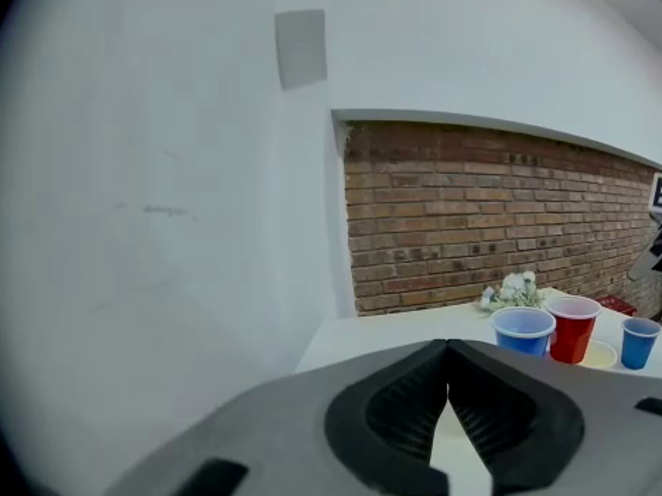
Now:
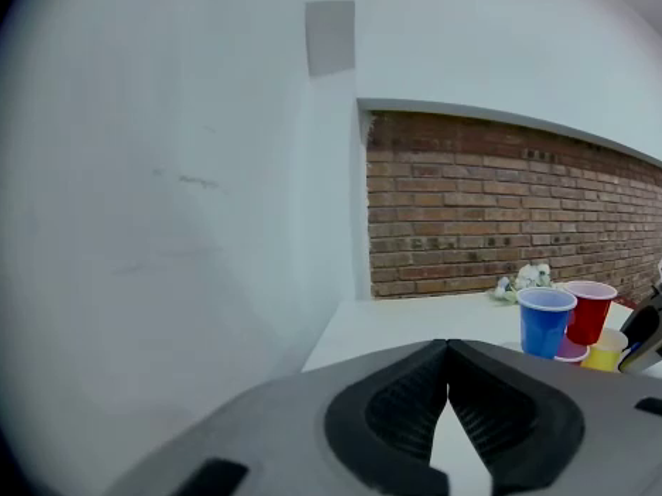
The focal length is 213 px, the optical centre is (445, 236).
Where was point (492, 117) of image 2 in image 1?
[472, 123]
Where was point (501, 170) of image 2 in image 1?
[483, 176]
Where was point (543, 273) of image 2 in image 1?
[529, 281]
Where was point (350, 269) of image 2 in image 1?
[330, 286]
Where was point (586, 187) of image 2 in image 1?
[570, 188]
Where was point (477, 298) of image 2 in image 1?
[463, 309]
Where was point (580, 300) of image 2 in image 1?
[560, 320]
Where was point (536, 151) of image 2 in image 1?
[518, 155]
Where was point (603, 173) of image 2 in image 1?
[587, 173]
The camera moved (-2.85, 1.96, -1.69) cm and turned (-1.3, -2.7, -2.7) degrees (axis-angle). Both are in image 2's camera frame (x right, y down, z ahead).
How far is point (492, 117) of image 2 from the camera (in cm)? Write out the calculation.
Same point in image 1: (472, 123)
Lens distortion: too large to triangulate
Estimated depth ≈ 80.7 cm
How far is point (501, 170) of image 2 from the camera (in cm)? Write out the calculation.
Same point in image 1: (483, 176)
Lens distortion: small
With the camera's turn undone = (483, 176) rotated by (1.3, 2.7, 2.7) degrees = (497, 172)
Shift in x = 497 - 501 = -4 px, too small to triangulate
Estimated depth ≈ 91.3 cm
